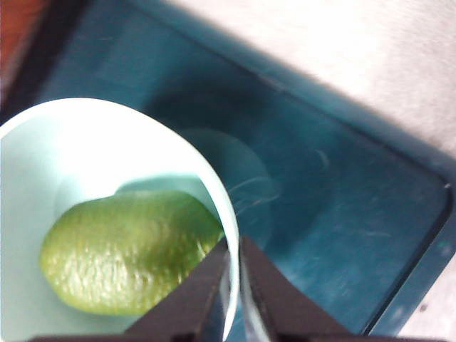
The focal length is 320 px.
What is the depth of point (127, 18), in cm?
18.8
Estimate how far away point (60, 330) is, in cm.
14.9
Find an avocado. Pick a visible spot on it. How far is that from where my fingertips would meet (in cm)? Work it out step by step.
Where the fingertips would meet: at (236, 247), depth: about 12.3 cm
Avocado: at (129, 249), depth: about 11.9 cm
Ahead = object depth - fingertip depth = 11.9 - 12.3 = -0.4 cm
Right of the fingertips: about -3.9 cm
Down from the fingertips: about 0.0 cm
Distance = sqrt(ahead^2 + right^2 + down^2) = sqrt((-0.4)^2 + (-3.9)^2 + 0.0^2) = 3.9 cm
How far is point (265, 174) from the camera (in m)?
0.177
